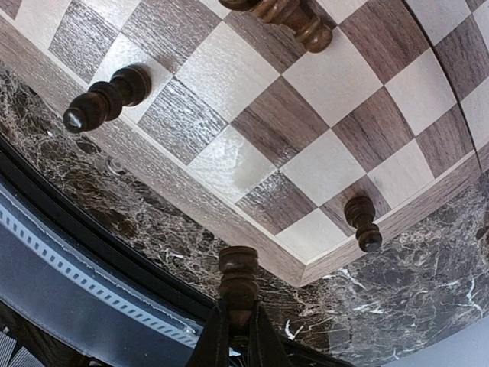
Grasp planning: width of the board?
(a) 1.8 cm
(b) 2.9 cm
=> b
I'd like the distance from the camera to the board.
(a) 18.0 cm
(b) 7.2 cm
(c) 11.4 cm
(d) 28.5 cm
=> c
